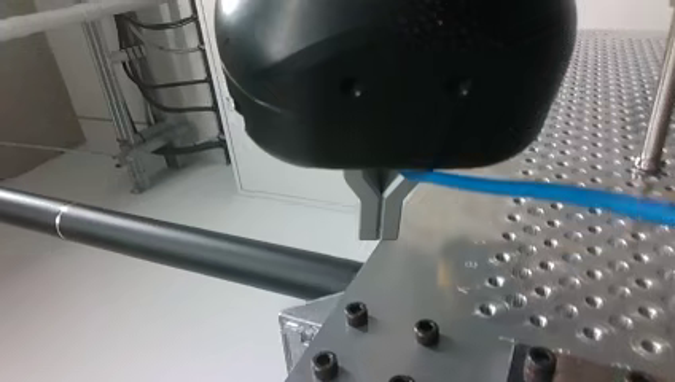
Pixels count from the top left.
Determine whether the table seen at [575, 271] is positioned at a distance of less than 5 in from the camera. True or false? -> false
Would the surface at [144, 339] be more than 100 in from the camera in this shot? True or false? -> false
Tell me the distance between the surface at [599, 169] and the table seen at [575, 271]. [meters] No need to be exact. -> 0.12 m
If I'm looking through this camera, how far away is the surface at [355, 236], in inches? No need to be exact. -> 60 in
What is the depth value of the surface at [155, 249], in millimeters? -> 333 mm
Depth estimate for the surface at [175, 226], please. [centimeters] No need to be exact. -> 34 cm
